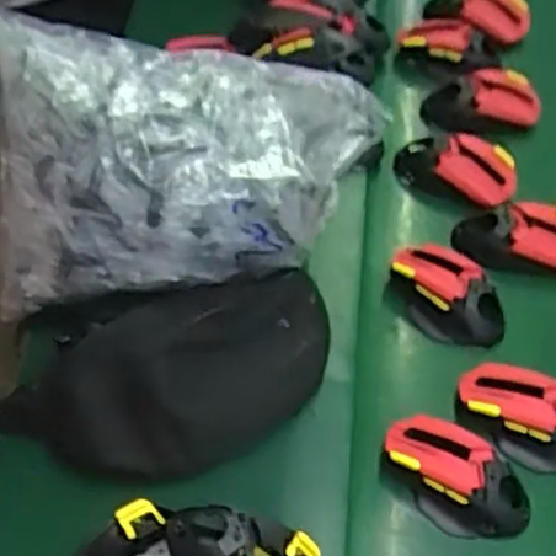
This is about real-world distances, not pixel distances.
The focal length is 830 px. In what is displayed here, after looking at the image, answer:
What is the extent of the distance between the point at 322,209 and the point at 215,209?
0.360ft

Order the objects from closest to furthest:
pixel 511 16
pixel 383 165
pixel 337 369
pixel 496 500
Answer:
pixel 496 500, pixel 337 369, pixel 383 165, pixel 511 16

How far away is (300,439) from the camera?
67.7cm

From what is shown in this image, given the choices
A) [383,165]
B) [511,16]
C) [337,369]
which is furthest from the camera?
[511,16]

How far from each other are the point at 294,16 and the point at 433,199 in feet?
0.76

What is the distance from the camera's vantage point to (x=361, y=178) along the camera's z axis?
89.4 centimetres

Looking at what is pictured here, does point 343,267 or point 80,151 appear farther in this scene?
point 343,267

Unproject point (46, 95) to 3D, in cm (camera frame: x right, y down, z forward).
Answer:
(-18.4, -14.3, 66.0)

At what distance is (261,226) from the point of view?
0.70 metres

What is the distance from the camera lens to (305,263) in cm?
75.7

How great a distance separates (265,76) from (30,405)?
0.34 m

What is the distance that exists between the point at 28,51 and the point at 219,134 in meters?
0.16

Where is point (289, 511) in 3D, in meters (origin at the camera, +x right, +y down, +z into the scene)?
(0.010, 0.180, 0.631)

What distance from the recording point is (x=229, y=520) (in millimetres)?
573

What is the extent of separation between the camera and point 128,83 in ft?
2.19

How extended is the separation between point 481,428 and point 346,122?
10.72 inches

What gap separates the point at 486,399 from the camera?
2.298ft

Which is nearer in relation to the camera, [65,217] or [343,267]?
[65,217]

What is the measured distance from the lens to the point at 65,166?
2.163 ft

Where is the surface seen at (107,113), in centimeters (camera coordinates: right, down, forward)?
(-13.3, -12.5, 65.0)

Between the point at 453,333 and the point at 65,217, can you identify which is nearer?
the point at 65,217

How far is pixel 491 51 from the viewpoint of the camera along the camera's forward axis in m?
1.00

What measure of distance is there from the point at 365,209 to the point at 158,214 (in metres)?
0.28
